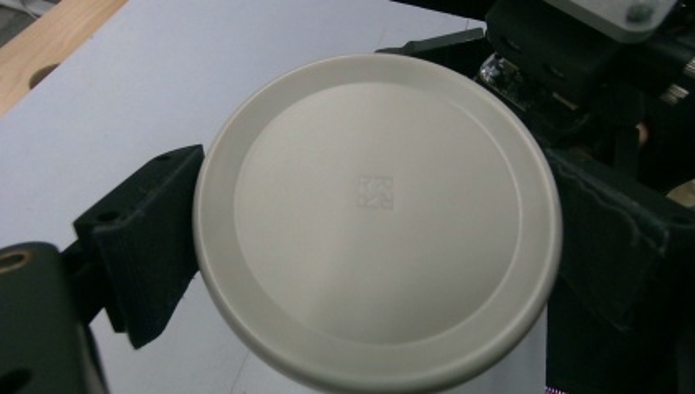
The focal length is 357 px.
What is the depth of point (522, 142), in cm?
8.5
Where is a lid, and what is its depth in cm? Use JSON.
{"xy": [377, 214], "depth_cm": 8.2}
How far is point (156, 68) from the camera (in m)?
0.372
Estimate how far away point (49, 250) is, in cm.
6.4
